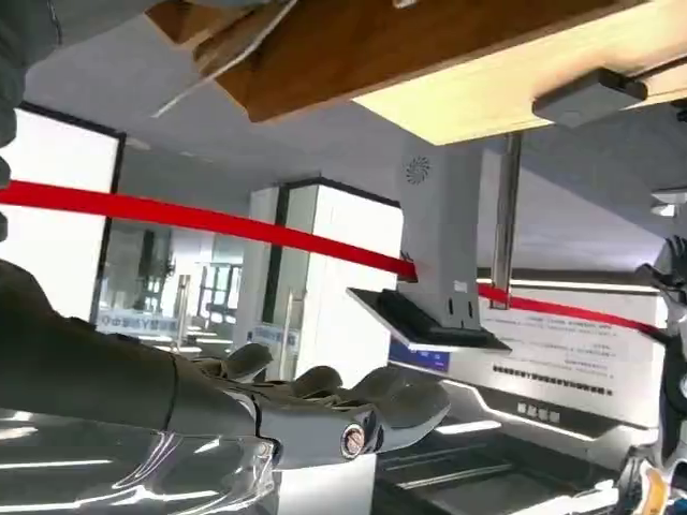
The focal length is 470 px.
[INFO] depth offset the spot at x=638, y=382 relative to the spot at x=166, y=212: 5.25 m
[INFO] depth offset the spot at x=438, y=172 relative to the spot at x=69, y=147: -1.39 m
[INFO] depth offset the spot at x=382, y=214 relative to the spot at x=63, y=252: 1.21 m
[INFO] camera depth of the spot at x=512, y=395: 7.42 m
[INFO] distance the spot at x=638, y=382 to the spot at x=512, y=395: 1.77 m
